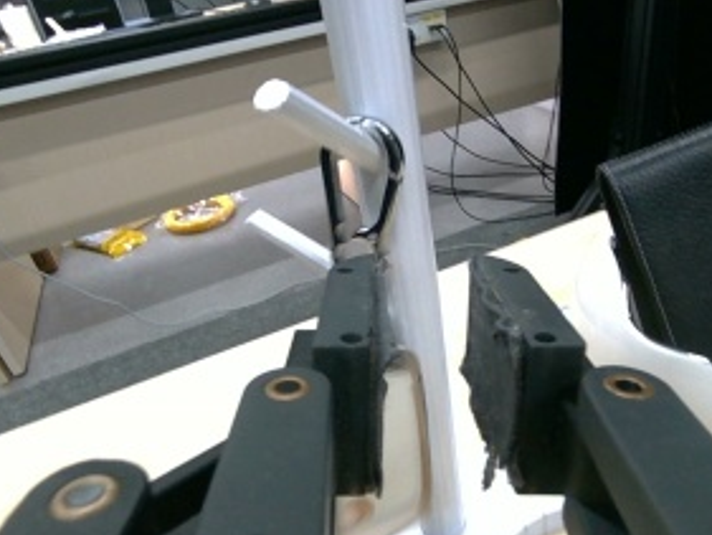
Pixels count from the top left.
Find the real distance, not the image one, between the surface at [497, 84] and the surface at [191, 1].
[A] 1.04 m
[B] 1.72 m
[C] 2.85 m
[D] 0.63 m

A

Please estimate how far the surface at [138, 356] lies from the surface at [176, 343].
[A] 0.10 m
[B] 0.31 m
[C] 0.55 m
[D] 0.18 m

A

Depth reading at the surface at [138, 356]?
[A] 1.54 m
[B] 2.86 m

A

Which of the surface at [619, 406] and the surface at [191, 1] is the camera farther from?
[A] the surface at [191, 1]
[B] the surface at [619, 406]

A

